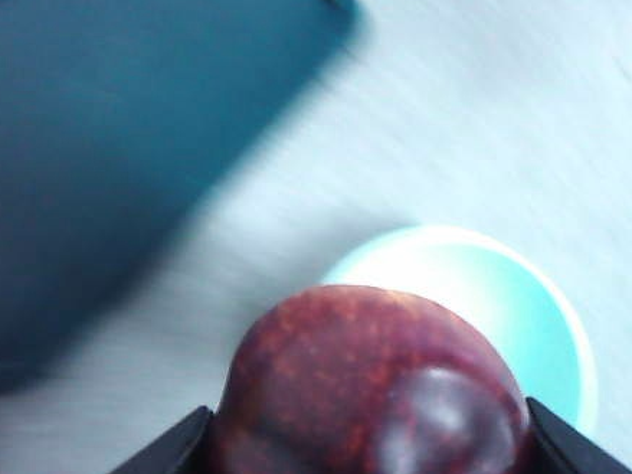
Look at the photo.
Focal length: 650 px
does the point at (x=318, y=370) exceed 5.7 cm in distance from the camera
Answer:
Yes.
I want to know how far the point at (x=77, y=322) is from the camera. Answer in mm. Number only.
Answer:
290
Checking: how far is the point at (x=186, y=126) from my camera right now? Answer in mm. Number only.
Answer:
330
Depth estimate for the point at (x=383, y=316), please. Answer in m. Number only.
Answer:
0.105
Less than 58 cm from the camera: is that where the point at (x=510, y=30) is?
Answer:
Yes.
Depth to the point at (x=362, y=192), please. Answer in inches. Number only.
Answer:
13.2
